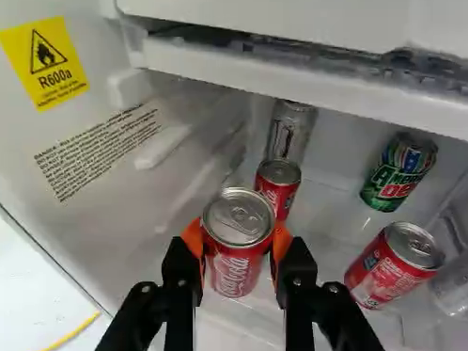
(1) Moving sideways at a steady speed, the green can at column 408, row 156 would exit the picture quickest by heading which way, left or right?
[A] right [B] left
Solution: [A] right
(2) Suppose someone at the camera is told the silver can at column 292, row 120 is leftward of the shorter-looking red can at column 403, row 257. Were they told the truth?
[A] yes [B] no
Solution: [A] yes
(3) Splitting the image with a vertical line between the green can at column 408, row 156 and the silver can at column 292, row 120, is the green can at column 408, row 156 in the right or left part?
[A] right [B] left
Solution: [A] right
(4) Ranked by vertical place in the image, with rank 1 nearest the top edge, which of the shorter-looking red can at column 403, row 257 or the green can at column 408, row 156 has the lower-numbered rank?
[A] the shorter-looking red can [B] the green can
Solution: [B] the green can
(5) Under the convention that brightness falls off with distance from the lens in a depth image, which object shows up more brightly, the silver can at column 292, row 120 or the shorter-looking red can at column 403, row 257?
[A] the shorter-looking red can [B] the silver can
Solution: [A] the shorter-looking red can
